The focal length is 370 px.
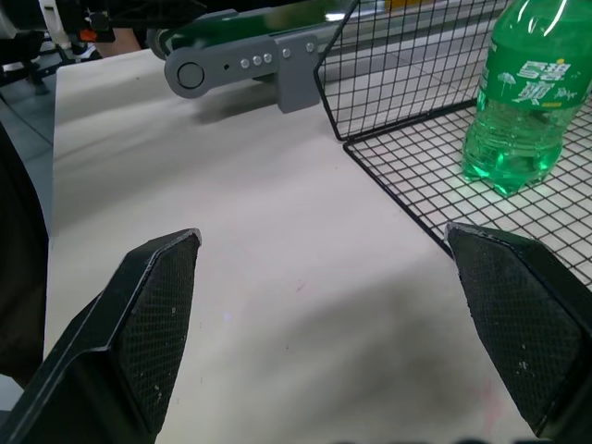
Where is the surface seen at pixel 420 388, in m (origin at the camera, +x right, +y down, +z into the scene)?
(0.058, 0.077, 0.164)

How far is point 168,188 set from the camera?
0.282 m

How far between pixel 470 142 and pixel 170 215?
220 mm

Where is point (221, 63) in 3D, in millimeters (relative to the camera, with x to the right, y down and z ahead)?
(-58, -129, 300)

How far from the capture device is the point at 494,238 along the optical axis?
0.263 ft

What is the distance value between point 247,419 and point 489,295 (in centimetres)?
12.1

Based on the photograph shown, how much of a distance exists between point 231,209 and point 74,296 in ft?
0.365

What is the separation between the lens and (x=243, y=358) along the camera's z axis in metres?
0.178

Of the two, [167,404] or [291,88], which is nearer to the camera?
[167,404]

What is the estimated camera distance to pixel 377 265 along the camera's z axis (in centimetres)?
21.8

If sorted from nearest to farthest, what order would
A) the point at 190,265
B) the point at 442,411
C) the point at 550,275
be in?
the point at 550,275 → the point at 190,265 → the point at 442,411

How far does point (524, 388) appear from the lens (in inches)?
2.77

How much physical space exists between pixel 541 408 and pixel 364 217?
186mm

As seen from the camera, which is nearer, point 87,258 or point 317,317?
point 317,317

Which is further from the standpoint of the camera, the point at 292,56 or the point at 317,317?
the point at 292,56

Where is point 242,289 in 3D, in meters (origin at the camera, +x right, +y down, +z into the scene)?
(-0.028, 0.040, 0.210)

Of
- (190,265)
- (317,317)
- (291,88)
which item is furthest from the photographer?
(291,88)

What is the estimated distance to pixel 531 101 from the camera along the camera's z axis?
0.687ft

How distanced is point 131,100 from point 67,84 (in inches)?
4.81

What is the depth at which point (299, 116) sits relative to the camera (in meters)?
0.350

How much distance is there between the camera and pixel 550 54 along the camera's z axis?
19.2cm

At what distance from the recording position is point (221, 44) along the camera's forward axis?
30.2cm
